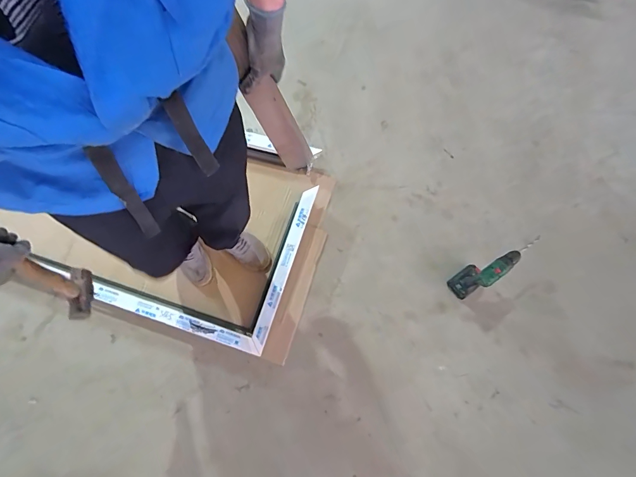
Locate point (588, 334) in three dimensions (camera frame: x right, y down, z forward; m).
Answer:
(0.883, 0.316, 1.289)

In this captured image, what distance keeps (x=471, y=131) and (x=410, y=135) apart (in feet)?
0.83

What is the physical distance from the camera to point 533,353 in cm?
129.4

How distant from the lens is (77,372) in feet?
4.03

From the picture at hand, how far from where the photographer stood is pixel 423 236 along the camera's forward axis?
1.40 m

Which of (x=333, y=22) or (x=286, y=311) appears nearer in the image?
(x=286, y=311)

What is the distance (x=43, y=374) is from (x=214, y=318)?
0.62m

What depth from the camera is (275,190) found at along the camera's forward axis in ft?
4.70

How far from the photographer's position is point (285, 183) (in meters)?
1.44

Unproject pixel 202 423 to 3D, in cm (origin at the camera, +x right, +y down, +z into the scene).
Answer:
(-38.1, 60.5, 119.0)

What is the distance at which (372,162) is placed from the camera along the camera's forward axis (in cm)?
149.5

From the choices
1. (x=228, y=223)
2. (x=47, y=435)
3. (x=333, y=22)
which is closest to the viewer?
(x=228, y=223)

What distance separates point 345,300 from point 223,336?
43.4 cm

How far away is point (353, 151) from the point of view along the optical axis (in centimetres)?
151.1

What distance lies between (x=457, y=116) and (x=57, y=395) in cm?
184.6

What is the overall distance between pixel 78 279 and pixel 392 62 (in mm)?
1530

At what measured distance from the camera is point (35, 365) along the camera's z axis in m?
1.21

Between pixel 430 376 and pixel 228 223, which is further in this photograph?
pixel 430 376

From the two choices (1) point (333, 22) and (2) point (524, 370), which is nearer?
(2) point (524, 370)

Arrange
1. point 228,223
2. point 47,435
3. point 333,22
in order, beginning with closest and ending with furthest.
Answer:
point 228,223, point 47,435, point 333,22

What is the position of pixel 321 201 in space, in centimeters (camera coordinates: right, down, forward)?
(0.9, -14.1, 141.7)

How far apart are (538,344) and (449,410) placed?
1.214 ft

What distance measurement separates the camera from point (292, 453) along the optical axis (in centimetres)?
118.2
